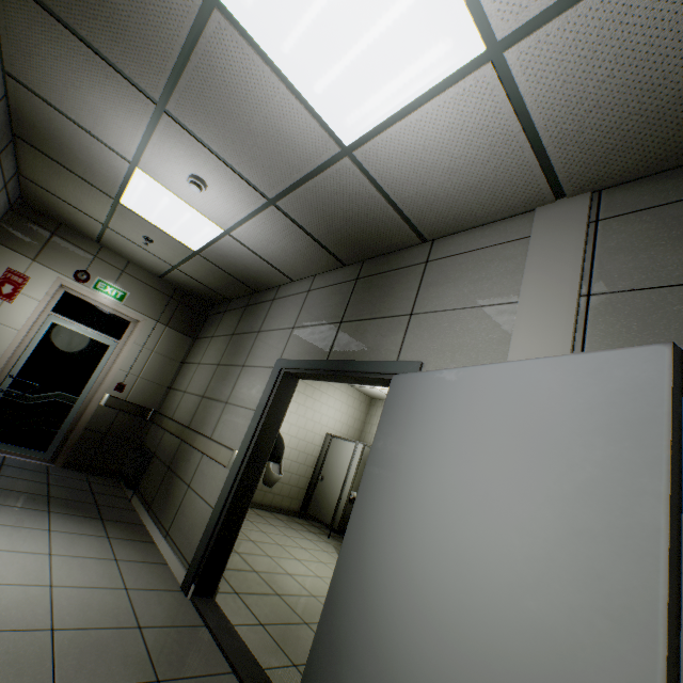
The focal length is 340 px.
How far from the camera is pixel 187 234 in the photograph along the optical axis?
4152 mm

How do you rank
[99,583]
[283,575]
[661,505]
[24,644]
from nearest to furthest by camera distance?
[661,505]
[24,644]
[99,583]
[283,575]

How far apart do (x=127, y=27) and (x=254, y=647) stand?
4181mm

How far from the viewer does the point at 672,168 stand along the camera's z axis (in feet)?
5.70

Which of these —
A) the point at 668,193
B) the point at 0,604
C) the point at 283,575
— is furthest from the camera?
the point at 283,575

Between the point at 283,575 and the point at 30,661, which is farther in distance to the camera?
the point at 283,575

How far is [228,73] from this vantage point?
2.06m

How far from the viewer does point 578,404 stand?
116 cm

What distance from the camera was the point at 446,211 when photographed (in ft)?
8.13

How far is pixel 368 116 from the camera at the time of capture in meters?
2.01

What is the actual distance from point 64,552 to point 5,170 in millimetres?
4091

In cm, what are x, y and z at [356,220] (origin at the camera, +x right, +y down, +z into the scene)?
(13, -102, 289)

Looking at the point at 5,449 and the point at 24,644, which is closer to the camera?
the point at 24,644

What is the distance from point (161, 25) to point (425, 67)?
151 centimetres

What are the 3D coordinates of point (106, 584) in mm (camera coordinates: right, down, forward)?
(-1811, 1869, 2629)

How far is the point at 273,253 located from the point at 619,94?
3.10 m

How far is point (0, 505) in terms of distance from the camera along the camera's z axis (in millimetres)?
3268

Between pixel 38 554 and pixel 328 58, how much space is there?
4033mm

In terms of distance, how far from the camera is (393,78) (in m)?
1.78

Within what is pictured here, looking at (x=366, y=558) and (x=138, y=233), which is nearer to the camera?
(x=366, y=558)

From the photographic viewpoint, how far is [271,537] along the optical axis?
5.46 m

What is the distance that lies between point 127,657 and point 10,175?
508 centimetres

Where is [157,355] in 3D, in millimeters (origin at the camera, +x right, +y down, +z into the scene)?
(-3243, 254, 6016)
